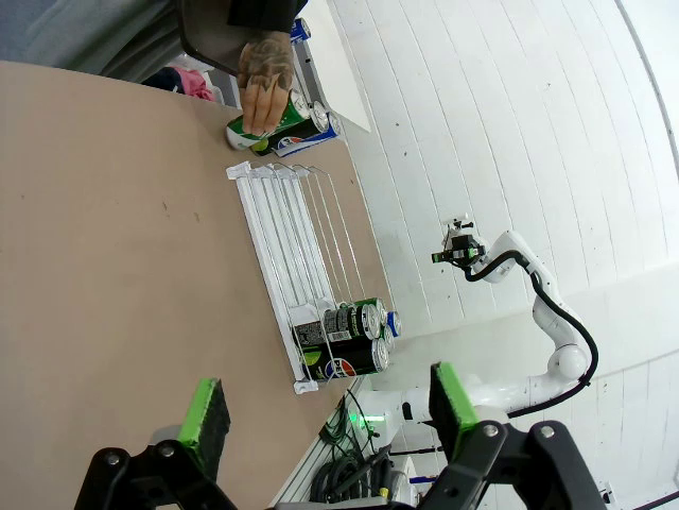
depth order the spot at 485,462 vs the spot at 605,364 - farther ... spot at 605,364
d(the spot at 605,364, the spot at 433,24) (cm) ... 129
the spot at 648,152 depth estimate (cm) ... 96
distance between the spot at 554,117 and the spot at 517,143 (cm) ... 17
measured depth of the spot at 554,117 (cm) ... 105
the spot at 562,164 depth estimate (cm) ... 106
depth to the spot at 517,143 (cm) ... 108
